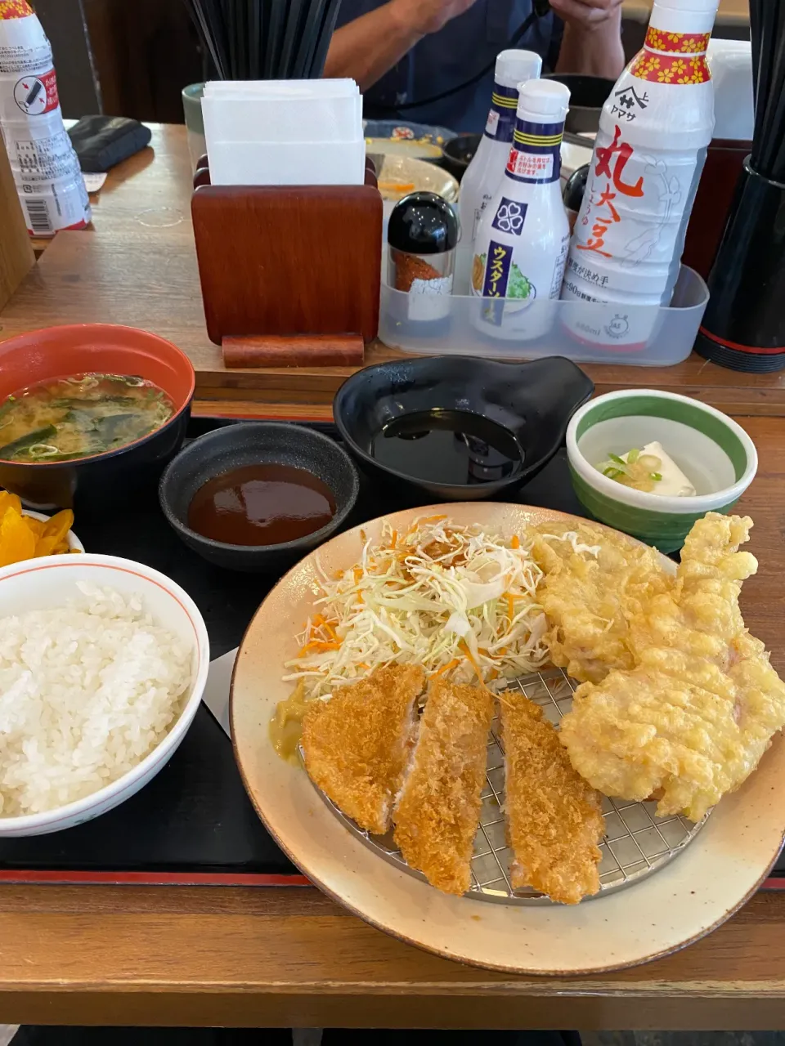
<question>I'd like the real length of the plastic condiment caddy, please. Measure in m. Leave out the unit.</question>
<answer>0.219</answer>
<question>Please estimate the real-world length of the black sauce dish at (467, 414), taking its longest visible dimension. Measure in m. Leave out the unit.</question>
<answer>0.154</answer>
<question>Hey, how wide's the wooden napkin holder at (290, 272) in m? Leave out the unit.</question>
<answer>0.146</answer>
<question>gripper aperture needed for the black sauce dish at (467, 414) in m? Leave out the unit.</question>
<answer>0.089</answer>
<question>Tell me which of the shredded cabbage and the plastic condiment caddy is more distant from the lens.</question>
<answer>plastic condiment caddy</answer>
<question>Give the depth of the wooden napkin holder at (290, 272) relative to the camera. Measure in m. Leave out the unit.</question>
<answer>0.605</answer>
